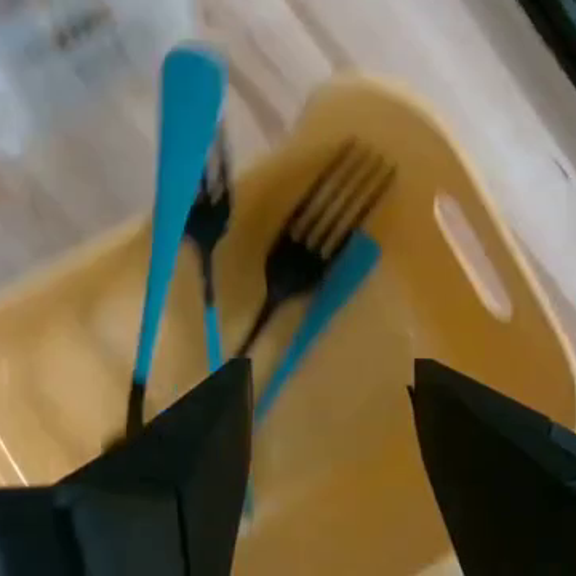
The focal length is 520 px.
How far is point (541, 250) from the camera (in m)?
0.24
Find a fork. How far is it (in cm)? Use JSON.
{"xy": [352, 183], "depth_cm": 18.6}
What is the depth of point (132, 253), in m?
0.19
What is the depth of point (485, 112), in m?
0.24
